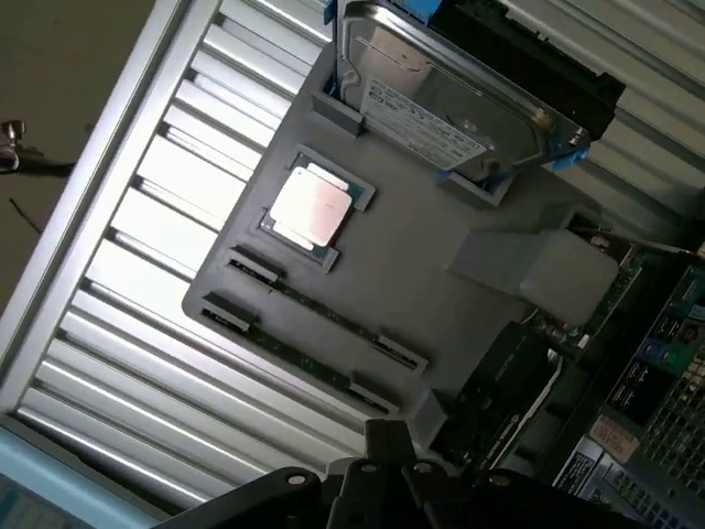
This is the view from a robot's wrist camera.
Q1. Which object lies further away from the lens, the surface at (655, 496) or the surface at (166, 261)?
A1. surface at (166, 261)

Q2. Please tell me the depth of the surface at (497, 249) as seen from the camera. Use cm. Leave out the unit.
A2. 21.6

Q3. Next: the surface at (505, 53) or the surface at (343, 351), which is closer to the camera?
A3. surface at (505, 53)

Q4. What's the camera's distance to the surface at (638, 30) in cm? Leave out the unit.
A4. 29.2

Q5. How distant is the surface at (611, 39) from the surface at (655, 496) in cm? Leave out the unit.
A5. 28.7

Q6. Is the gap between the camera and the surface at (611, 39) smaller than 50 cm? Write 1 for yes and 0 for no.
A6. 1

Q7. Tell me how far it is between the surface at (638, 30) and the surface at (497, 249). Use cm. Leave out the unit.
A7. 21.0

